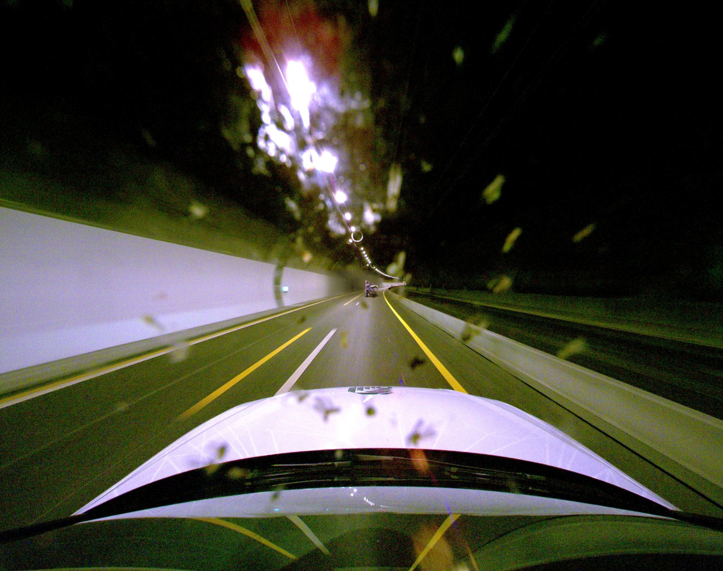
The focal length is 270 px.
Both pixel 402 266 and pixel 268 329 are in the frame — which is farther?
pixel 402 266

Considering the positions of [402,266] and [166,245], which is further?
[402,266]

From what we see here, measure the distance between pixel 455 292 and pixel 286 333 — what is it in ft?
89.1

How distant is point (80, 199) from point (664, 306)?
55.2ft

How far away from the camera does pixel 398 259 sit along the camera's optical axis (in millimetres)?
64078

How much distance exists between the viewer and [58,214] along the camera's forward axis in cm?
581

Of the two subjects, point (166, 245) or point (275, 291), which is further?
point (275, 291)

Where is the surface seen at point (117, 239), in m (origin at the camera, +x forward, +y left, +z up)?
(7.22, 6.66, 1.18)

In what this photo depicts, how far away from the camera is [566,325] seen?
9605 mm

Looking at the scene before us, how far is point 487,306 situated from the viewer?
17445 mm

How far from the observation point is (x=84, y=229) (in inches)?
251

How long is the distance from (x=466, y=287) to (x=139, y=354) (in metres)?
27.7

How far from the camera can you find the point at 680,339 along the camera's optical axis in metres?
7.06

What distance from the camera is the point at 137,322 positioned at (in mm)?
7873

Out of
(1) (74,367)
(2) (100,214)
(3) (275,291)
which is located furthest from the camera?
(3) (275,291)

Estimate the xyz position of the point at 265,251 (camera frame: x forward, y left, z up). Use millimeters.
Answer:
(16430, 6141, 1953)

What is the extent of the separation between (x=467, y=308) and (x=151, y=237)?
50.5 feet

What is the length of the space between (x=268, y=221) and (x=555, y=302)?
15.9 metres

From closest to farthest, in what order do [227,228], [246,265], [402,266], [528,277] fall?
[227,228]
[246,265]
[528,277]
[402,266]

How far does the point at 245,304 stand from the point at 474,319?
11541 mm

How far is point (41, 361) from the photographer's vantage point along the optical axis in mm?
5437

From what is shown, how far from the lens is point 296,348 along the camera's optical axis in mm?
6526

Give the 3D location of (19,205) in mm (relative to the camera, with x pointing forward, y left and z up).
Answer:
(5112, 6568, 1457)
